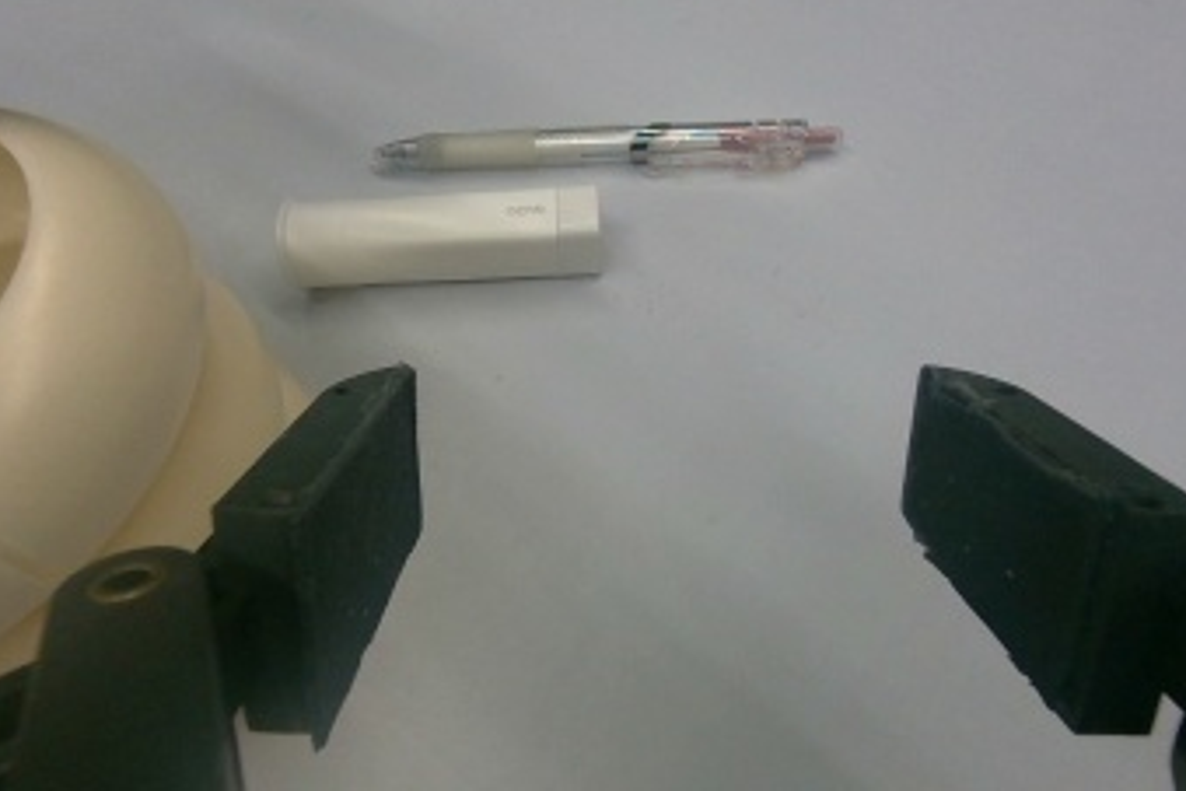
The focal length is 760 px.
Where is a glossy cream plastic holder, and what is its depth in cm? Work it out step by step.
Position in the image: (519, 232)
Opposite edges: (281, 248), (599, 229)
Span in the image = √((599 − 281)² + (248 − 229)²) = 319 px
Physical span ≈ 8.7 cm
Depth = focal length × physical span / span in the image = 760 × 8.7 / 319 = 20.7 cm
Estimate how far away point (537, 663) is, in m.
0.164
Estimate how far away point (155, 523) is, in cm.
11.6
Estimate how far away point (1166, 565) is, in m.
0.067
